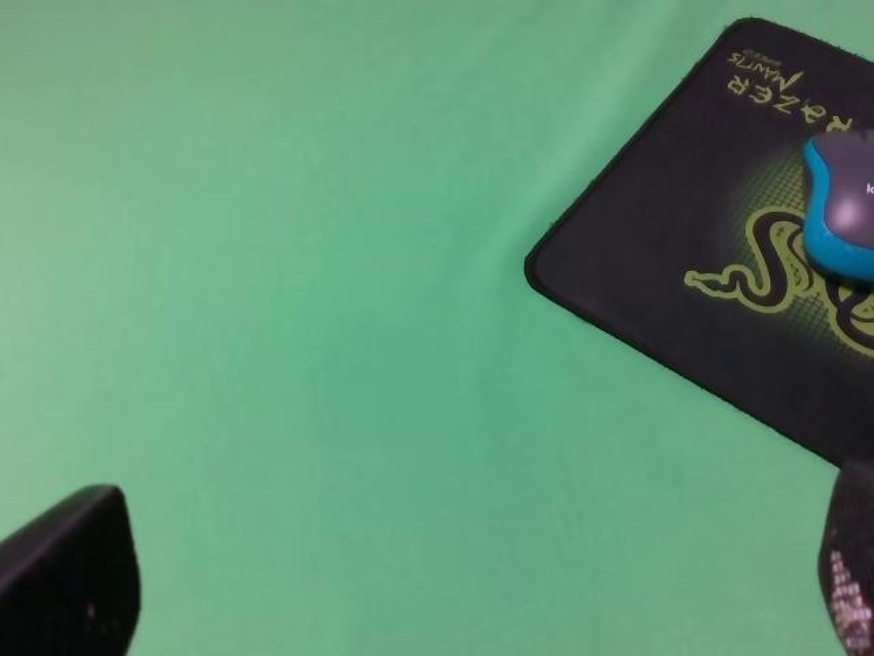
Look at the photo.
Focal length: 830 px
If the gripper moves 48 centimetres in the direction it points, is it still short of the mouse, or not?
Answer: No
Does the mouse lie on the left-hand or right-hand side of the gripper?
Answer: right
